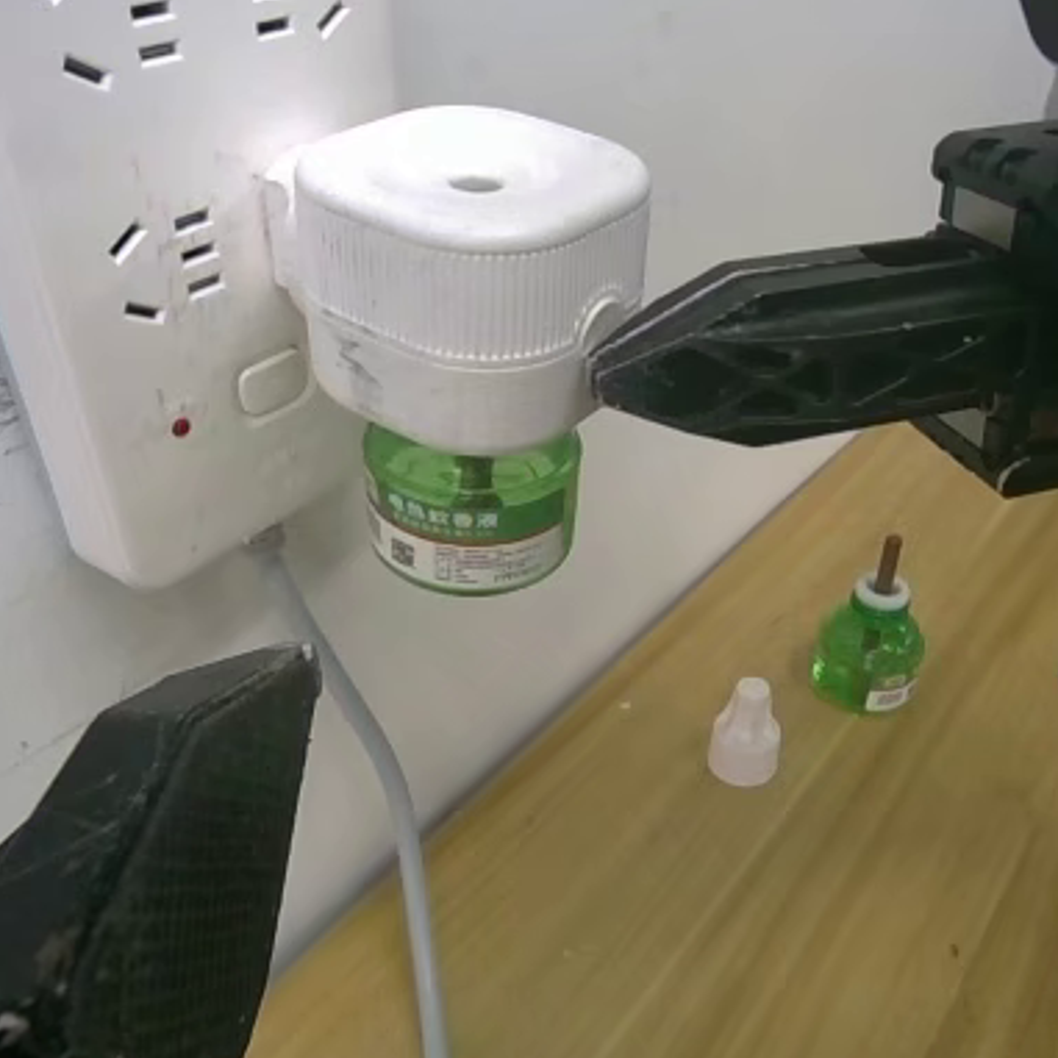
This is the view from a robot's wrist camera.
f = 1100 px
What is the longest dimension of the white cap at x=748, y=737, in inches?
1.7 in

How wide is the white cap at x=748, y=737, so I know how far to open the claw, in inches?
1.0 in

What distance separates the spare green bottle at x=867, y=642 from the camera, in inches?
17.2 in

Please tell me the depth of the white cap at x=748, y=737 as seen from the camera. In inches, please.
16.0 in

